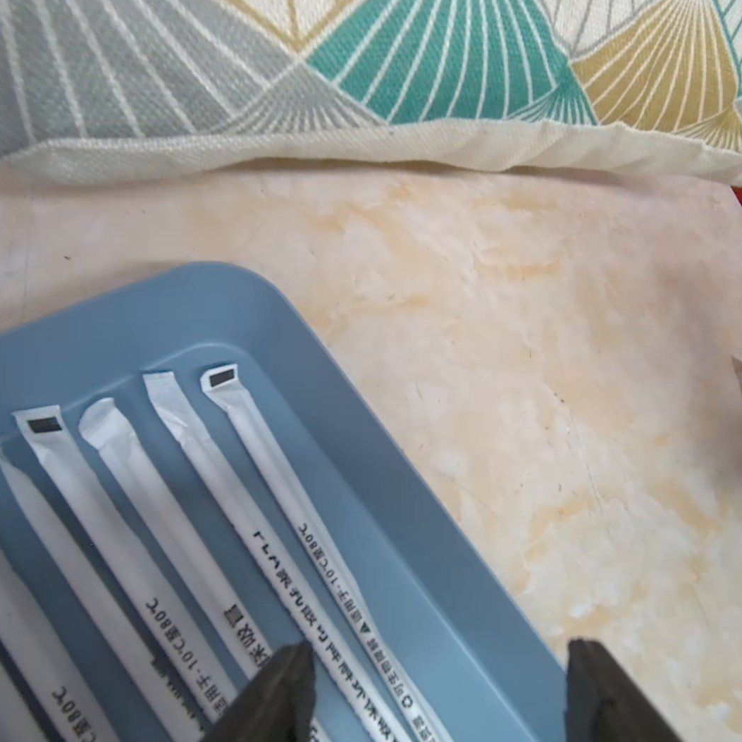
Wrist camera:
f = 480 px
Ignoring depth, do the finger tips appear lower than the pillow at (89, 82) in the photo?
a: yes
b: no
a

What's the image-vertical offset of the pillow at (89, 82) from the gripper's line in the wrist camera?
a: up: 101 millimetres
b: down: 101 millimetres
a

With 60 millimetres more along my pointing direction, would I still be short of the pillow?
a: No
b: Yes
b

